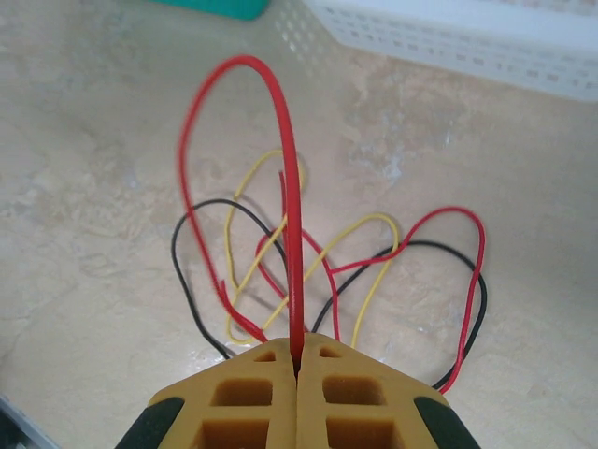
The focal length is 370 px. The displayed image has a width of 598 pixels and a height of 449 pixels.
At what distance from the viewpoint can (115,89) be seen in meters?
0.352

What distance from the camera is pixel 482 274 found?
0.235 meters

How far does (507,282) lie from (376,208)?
0.313 feet

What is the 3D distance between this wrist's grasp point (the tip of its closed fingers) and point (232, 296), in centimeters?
19.1

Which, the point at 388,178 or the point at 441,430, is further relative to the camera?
the point at 388,178

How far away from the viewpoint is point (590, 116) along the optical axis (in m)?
0.236

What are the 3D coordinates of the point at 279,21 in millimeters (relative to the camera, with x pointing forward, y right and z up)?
(316, -15, 173)

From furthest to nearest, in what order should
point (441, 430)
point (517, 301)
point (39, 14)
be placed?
point (39, 14) > point (517, 301) > point (441, 430)

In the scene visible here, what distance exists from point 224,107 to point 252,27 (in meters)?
0.077

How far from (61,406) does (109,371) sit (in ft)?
0.173

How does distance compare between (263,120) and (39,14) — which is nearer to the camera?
(263,120)

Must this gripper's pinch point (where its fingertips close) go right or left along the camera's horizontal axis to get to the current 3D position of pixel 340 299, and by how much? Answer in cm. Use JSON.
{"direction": "right", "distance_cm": 3.0}

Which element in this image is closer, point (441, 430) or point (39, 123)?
point (441, 430)

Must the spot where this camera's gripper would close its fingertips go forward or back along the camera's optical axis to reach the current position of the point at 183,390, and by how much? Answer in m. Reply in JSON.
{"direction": "back", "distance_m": 0.027}

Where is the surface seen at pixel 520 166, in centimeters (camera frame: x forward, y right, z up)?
(24.1, 14.8, 3.6)

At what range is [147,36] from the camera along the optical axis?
35.5 cm

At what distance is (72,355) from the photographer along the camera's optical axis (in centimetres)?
30.4

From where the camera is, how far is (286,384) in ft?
0.225

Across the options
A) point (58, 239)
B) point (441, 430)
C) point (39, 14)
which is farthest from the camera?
point (39, 14)

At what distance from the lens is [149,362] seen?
28.4 cm

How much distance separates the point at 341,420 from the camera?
0.195 ft

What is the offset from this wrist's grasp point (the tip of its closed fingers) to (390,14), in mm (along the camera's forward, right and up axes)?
(85, 45, 135)

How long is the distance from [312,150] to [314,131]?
1.5 centimetres

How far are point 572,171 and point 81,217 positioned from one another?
1.260 ft

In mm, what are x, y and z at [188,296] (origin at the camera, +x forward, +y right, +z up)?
(285, -84, -57)

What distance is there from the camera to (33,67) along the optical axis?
39.0cm

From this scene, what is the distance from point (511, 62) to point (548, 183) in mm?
81
